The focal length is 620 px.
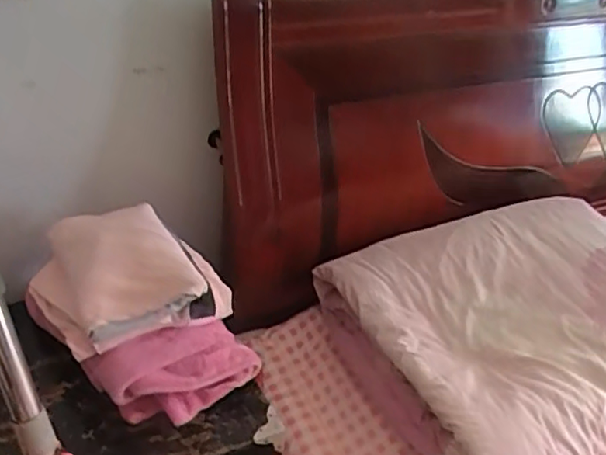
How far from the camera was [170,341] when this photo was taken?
894 mm

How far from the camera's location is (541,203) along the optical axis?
140.9 cm

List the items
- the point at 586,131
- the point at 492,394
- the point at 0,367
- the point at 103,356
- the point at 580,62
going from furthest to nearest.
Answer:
the point at 586,131
the point at 580,62
the point at 492,394
the point at 103,356
the point at 0,367

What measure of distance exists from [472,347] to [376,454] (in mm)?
247

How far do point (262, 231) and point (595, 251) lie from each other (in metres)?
0.643

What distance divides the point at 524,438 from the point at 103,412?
0.609 metres

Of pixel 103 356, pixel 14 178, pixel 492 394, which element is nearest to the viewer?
pixel 103 356

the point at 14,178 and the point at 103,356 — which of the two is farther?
the point at 14,178

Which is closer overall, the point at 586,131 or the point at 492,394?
the point at 492,394

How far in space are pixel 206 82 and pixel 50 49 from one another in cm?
26.6

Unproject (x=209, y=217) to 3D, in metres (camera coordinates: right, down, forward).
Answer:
(-0.182, -0.019, 1.195)

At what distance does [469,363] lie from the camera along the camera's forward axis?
3.364 ft

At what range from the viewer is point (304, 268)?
127.2 cm

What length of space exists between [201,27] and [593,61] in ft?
3.358

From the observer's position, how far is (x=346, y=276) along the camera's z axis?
3.825 ft

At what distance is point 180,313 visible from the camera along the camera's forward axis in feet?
2.942

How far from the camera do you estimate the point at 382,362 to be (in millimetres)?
1092

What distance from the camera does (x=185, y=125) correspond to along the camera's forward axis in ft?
3.897

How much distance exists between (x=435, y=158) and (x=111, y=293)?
872 millimetres

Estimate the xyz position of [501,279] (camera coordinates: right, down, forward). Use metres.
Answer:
(0.370, 0.098, 1.149)

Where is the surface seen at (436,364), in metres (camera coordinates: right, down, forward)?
(0.219, 0.225, 1.014)

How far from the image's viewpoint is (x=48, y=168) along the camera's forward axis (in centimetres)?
107.7

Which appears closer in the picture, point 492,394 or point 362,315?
point 492,394
